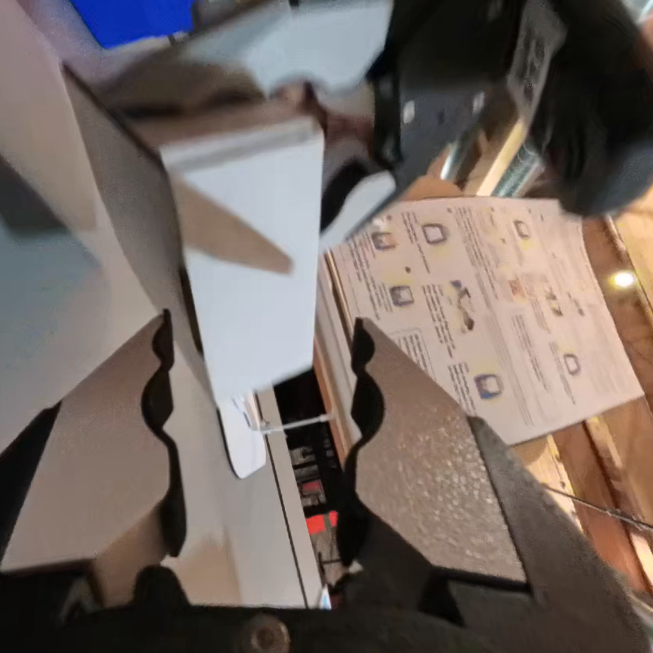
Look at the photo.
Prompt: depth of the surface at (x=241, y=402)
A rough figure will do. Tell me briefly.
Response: The range from the camera to the surface at (x=241, y=402) is 48 centimeters.

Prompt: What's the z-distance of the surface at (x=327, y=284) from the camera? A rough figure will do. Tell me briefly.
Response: The distance between the lens and the surface at (x=327, y=284) is 41 centimeters.

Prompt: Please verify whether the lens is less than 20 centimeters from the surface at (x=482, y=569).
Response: Yes.

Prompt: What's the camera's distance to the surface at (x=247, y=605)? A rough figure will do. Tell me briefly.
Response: In camera coordinates, the surface at (x=247, y=605) has a depth of 34 centimeters.

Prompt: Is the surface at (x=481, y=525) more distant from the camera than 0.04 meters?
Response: Yes.

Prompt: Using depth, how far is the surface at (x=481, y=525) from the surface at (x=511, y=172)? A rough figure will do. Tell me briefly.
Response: The real-world distance between the surface at (x=481, y=525) and the surface at (x=511, y=172) is approximately 434 centimeters.

